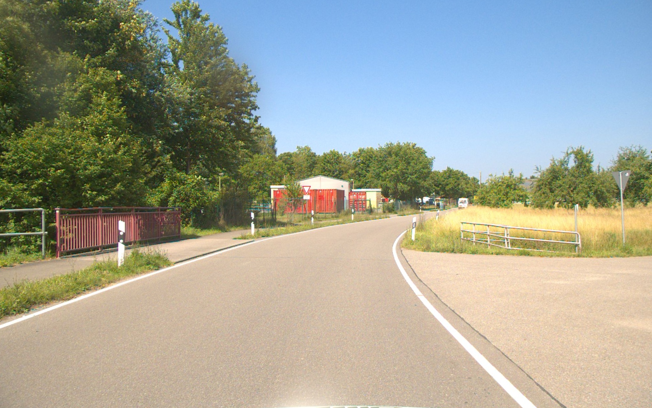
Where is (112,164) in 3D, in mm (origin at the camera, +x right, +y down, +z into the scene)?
(-7024, -1235, 18254)

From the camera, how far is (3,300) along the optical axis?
7.78 meters

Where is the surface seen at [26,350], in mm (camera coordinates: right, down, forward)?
(-3111, 1455, 5786)

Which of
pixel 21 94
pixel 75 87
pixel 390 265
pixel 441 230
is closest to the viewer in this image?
pixel 390 265

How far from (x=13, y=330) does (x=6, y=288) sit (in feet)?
10.3

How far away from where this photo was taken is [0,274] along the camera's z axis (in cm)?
1115

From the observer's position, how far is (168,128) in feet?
95.0

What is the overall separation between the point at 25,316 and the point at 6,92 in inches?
524

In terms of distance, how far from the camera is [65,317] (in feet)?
24.3

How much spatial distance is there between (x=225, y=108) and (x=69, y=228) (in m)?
18.9

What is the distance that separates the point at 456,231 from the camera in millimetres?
28259

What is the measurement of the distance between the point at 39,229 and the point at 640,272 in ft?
52.6

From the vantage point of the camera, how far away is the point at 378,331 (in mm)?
6711

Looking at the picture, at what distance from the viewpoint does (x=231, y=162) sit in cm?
3454

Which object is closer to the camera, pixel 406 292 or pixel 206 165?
pixel 406 292

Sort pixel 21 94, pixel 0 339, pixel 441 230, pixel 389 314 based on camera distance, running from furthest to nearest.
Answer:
pixel 441 230 → pixel 21 94 → pixel 389 314 → pixel 0 339

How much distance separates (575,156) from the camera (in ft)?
213

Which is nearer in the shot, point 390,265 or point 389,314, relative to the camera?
point 389,314

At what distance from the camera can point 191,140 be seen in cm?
3304

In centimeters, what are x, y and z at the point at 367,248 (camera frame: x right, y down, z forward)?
(149, 153, 1992)

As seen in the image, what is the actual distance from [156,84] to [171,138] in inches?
122

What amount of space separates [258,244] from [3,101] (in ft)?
32.7

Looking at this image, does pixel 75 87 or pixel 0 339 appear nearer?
pixel 0 339
